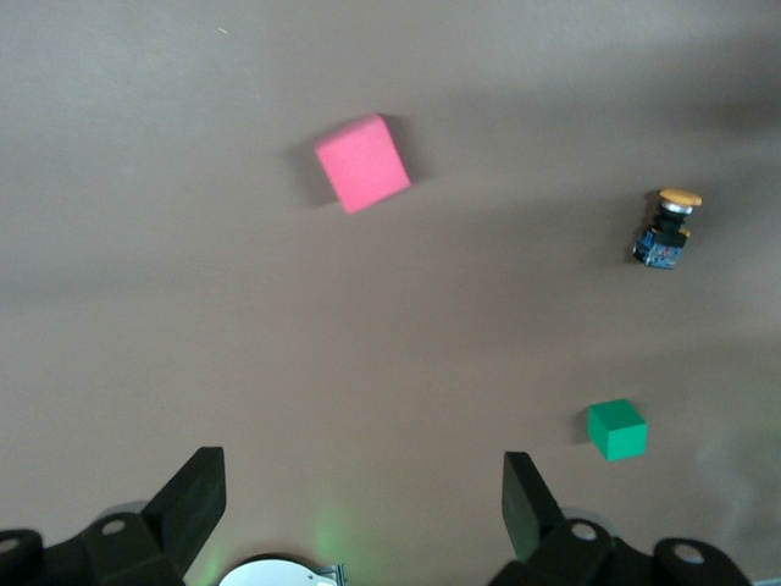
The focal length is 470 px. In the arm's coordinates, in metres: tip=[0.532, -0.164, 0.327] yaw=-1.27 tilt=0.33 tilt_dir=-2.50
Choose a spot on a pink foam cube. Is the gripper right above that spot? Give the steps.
Pink foam cube: at (359, 158)
Going straight down, the gripper lands at: (344, 232)
Gap right in the picture ~ 0.016 m
Gap up in the picture ~ 0.078 m
Picture right, in the arm's axes = (cos(yaw), sin(yaw)) = (cos(-1.27), sin(-1.27)) = (0.296, -0.955)
Picture up, in the arm's axes = (-sin(yaw), cos(yaw)) = (0.955, 0.296)
Move = gap right * picture right + gap up * picture up = 0.016 * (0.296, -0.955) + 0.078 * (0.955, 0.296) = (0.079, 0.008) m
Goal = tip + move = (0.532, -0.164) + (0.079, 0.008) = (0.611, -0.156) m
Length of the move = sqrt(0.079**2 + 0.008**2) = 0.079 m
Lined up (within 0.02 m)? 0.079 >= 0.02, so no
